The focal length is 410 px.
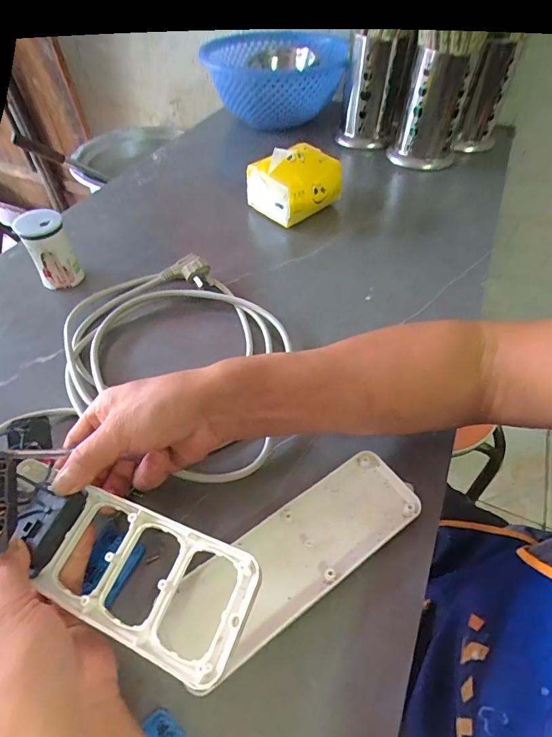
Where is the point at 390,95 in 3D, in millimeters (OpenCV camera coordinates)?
(190, -455, 685)

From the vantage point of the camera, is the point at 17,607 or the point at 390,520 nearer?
the point at 17,607

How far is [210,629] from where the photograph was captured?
0.920ft

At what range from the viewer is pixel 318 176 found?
22.78 inches

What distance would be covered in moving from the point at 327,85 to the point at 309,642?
33.05 inches

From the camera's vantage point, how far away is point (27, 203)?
141.0cm

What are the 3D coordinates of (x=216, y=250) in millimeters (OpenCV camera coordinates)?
(-95, -188, 657)

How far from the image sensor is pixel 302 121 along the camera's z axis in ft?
2.553

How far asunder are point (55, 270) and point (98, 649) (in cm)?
39.9

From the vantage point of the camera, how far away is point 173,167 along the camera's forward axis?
68.4cm

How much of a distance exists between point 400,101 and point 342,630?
796 millimetres

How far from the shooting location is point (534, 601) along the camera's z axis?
307 millimetres

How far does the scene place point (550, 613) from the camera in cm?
28.9

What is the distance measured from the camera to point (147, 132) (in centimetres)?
101.9

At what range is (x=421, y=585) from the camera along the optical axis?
296 millimetres

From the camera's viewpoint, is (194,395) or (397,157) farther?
(397,157)

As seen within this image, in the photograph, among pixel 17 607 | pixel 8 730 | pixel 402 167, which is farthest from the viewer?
pixel 402 167

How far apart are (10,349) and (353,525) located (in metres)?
0.385

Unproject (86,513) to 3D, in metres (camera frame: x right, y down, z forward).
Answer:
(-0.131, 0.100, 0.285)

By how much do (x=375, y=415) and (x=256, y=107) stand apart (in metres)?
0.720

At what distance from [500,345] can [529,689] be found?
0.727ft

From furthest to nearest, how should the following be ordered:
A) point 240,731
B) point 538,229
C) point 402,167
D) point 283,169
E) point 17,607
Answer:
1. point 538,229
2. point 402,167
3. point 283,169
4. point 240,731
5. point 17,607

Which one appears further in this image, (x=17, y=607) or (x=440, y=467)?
(x=440, y=467)
